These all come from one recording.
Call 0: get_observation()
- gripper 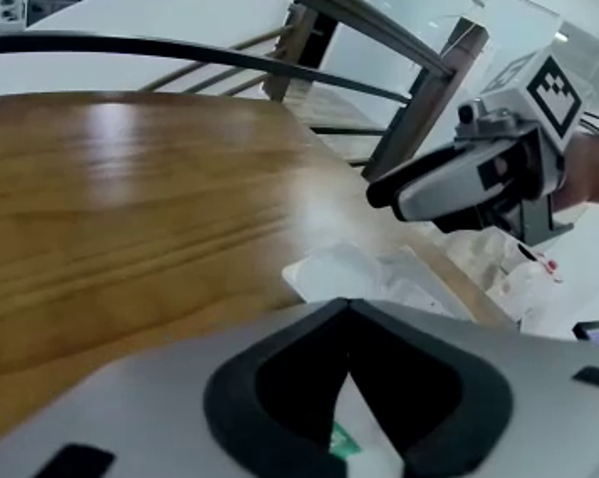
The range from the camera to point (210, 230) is 9 inches.
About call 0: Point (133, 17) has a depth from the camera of 43 inches.
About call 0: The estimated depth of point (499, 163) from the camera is 5 inches.
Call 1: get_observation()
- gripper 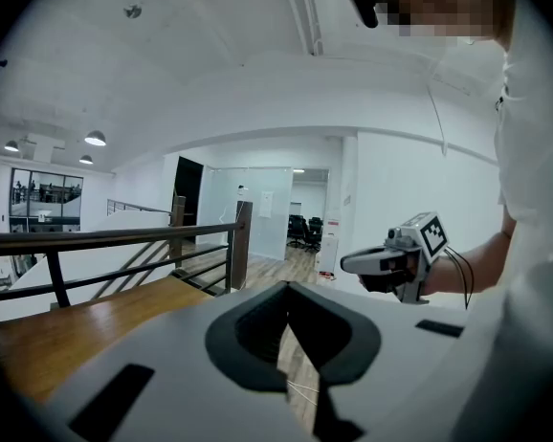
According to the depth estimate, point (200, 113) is 76 inches from the camera.
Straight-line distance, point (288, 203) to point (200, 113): 106 inches.
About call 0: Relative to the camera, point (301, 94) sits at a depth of 116 inches.
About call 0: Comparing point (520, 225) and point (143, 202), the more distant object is point (143, 202).
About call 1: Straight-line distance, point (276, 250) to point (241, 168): 99 inches.
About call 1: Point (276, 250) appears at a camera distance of 148 inches.
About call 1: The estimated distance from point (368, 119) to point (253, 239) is 141 inches.
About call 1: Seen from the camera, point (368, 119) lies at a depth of 45 inches.
